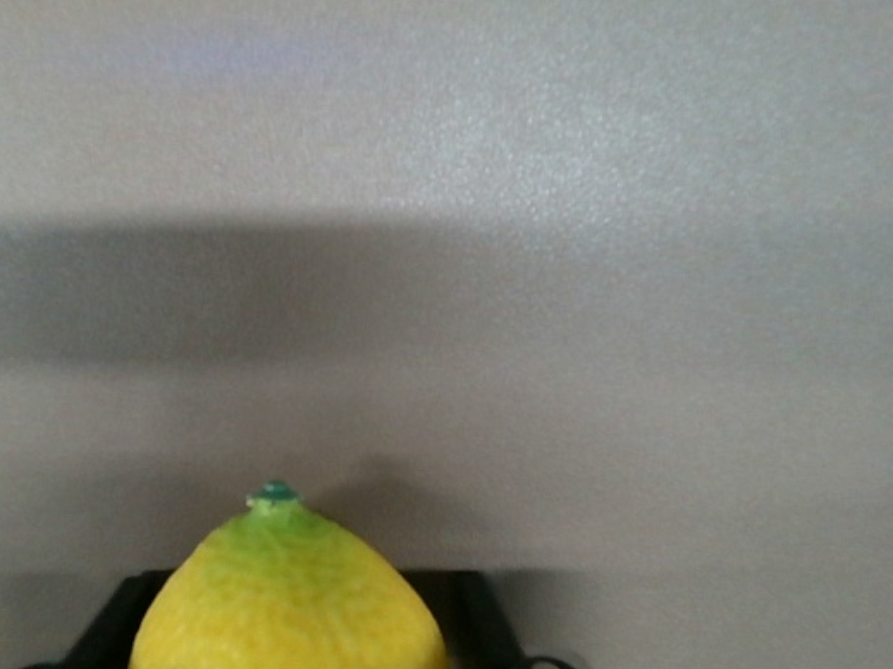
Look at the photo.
The photo places the lemon at a depth of 0.10 m.
